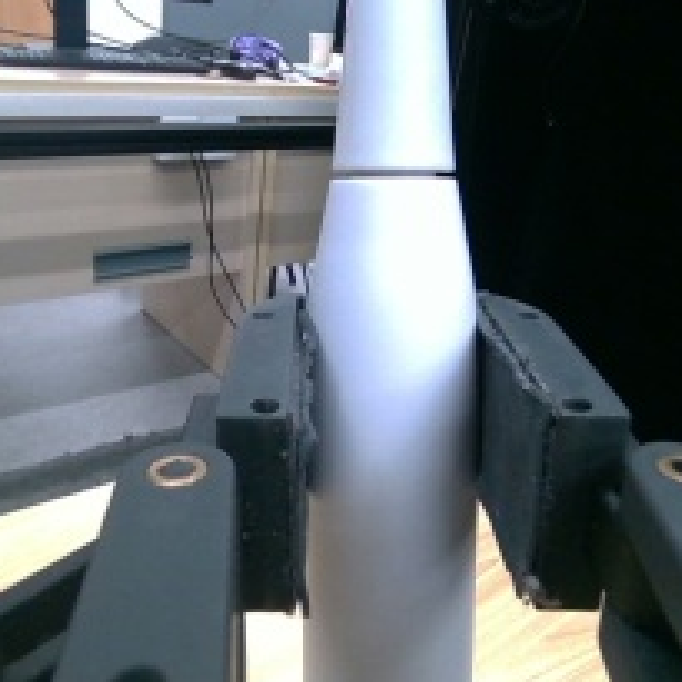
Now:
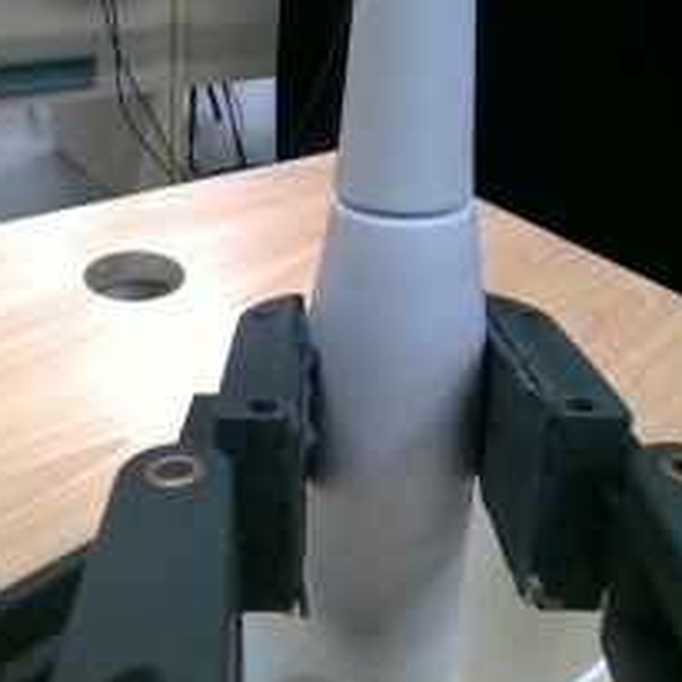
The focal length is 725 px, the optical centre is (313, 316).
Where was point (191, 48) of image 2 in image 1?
[274, 233]
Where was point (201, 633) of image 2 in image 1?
on the gripper
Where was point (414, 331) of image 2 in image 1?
moved
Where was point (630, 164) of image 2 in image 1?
out of view
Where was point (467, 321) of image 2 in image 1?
moved
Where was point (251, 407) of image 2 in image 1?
on the gripper
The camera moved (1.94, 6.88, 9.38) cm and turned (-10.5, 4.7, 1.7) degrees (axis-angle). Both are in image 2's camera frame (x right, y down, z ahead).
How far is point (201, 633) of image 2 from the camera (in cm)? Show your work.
Match in image 1: it moves with the camera, so can't triangulate
Depth by eye ≈ 5.1 cm
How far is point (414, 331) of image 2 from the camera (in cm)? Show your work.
Match in image 1: it moved, so can't triangulate
Depth by eye ≈ 8.8 cm
